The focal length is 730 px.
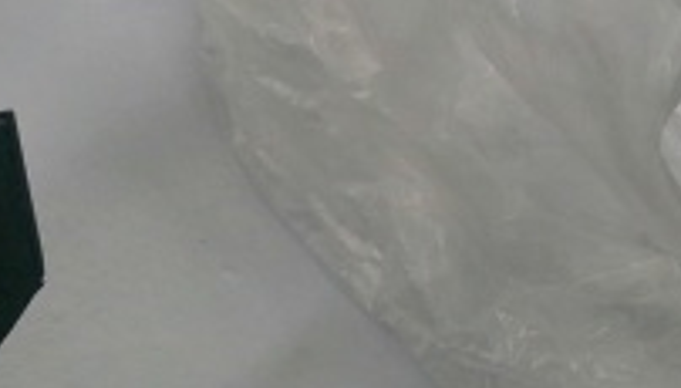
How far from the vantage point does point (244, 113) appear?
178 millimetres

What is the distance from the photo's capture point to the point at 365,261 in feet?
0.542

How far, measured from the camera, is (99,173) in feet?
0.576

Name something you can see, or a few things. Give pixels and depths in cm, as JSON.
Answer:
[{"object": "bag", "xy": [466, 92], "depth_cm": 17.0}]

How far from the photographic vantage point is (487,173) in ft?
0.566

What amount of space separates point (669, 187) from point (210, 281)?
0.095 metres

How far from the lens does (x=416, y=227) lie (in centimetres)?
16.8

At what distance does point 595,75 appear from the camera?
131 millimetres

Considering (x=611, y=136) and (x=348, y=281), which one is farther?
(x=348, y=281)

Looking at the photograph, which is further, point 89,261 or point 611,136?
point 89,261

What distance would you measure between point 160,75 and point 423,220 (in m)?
0.080

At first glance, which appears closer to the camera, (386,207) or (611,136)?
(611,136)

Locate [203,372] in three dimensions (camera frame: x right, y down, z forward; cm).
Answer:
(-2.8, 3.6, 15.2)

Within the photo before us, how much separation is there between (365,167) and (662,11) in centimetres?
7.4

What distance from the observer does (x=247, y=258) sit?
0.545 feet

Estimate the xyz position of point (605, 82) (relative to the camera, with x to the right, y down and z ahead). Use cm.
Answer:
(4.7, -2.0, 12.9)

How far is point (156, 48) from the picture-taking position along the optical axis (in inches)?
7.76
